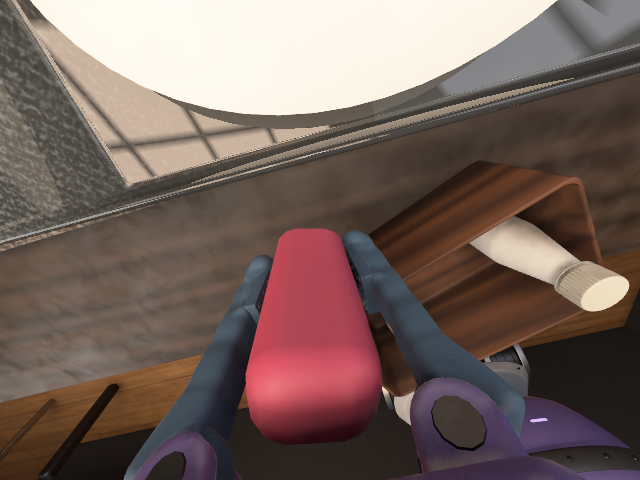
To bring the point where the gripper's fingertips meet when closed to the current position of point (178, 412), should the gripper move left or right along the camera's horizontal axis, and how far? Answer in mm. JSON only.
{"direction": "left", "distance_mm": 36}

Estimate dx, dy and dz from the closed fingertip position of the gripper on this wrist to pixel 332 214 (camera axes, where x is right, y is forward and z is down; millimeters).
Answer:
(19, 127, -44)

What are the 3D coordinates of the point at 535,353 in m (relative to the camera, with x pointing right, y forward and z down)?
(1.377, 1.464, 0.725)

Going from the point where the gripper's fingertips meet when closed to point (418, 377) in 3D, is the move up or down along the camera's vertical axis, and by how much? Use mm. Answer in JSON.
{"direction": "down", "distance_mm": 24}

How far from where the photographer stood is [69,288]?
11.44 inches

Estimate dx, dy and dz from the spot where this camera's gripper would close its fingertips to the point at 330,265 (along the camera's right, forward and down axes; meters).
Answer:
(0.008, -0.048, -0.005)

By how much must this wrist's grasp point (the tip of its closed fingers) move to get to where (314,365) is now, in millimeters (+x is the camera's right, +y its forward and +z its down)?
(3, -84, 13)

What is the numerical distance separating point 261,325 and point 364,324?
29mm

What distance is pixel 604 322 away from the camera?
1441 millimetres

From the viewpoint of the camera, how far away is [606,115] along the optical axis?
9.01 inches

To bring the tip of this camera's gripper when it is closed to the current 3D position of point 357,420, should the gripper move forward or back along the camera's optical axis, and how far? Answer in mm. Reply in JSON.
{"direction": "back", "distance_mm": 82}

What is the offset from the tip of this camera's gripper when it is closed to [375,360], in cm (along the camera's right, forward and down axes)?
(1.8, -7.9, 1.4)

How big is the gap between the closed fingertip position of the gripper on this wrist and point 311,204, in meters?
0.133

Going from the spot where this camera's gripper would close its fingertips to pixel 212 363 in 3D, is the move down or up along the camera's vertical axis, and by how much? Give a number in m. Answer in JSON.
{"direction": "down", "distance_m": 0.027}

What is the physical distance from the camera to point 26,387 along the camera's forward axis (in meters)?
0.368

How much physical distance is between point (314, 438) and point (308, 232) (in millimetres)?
79

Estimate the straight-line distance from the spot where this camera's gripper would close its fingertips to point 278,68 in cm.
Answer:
14.5

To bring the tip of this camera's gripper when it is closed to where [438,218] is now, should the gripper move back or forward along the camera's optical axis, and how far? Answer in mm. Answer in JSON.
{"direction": "forward", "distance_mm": 74}

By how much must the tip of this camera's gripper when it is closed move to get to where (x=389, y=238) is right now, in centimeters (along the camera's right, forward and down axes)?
(7.6, 10.1, -1.6)

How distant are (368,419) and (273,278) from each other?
0.050 metres
